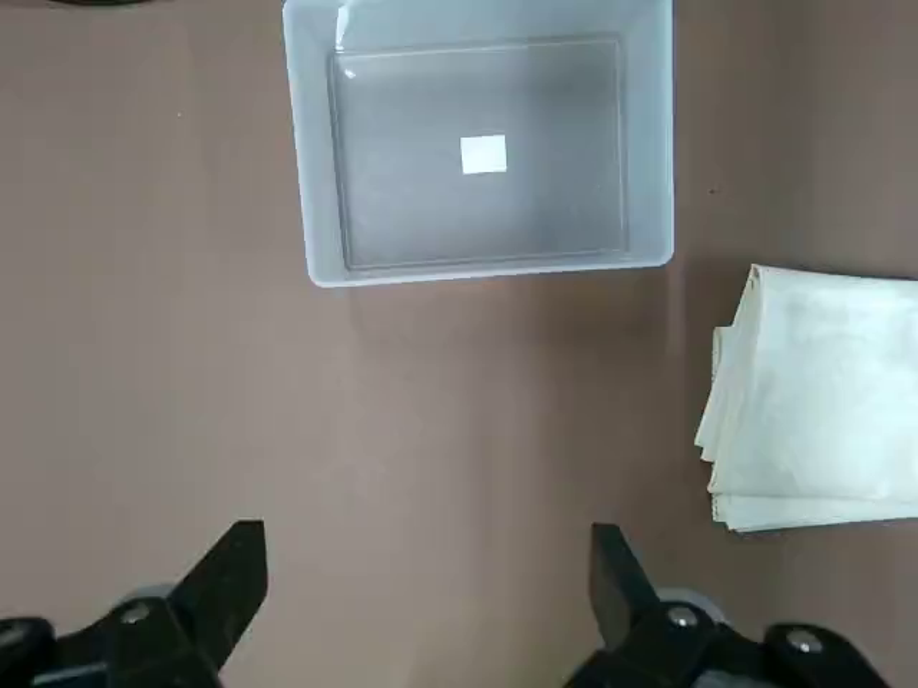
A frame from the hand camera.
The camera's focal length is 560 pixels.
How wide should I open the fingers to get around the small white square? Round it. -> About 4cm.
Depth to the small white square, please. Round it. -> About 57cm.
